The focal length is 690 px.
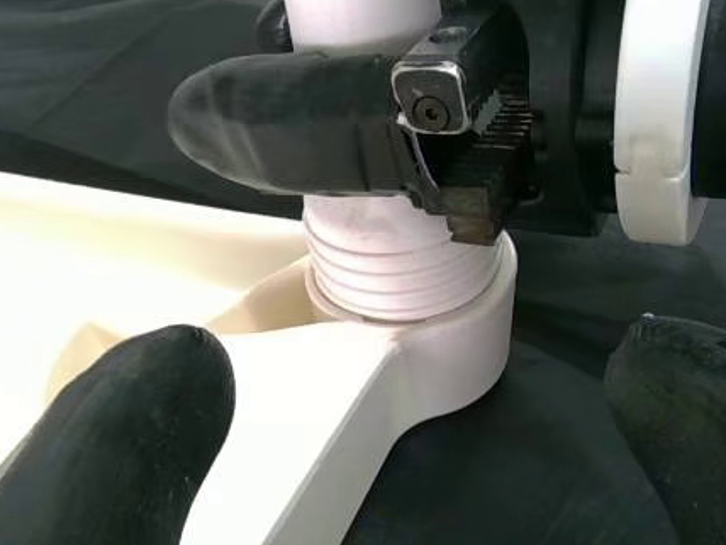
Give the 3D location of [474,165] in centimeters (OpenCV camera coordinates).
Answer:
(1.9, -1.8, 11.9)

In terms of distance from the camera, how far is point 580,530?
0.16 meters

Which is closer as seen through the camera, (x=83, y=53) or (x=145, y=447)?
(x=145, y=447)

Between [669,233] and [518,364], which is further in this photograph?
[518,364]

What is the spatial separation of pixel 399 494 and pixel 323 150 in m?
0.09

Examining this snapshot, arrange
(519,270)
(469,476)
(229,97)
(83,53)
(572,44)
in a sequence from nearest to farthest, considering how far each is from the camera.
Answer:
(572,44)
(229,97)
(469,476)
(519,270)
(83,53)

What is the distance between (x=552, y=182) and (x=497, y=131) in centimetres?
1.3

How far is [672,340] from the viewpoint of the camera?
0.281 feet

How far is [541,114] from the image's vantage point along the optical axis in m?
0.11

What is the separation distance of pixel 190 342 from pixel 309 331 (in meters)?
0.09

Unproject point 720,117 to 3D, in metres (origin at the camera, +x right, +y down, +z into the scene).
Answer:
(0.053, -0.023, 0.102)

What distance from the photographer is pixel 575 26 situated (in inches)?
4.16

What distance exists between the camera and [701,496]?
76mm

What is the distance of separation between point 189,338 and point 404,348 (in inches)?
3.61

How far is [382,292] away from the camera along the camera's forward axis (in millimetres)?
173

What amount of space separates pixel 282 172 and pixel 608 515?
11.4 centimetres

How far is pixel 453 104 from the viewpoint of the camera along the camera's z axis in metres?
0.11

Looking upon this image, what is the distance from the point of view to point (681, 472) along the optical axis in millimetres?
80

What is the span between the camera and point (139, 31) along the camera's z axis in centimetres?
44.7

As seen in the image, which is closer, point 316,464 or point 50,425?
point 50,425

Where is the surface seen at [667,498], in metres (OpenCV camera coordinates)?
(0.039, 0.029, 0.086)

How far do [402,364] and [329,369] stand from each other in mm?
20

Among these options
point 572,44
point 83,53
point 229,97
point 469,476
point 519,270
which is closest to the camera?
point 572,44
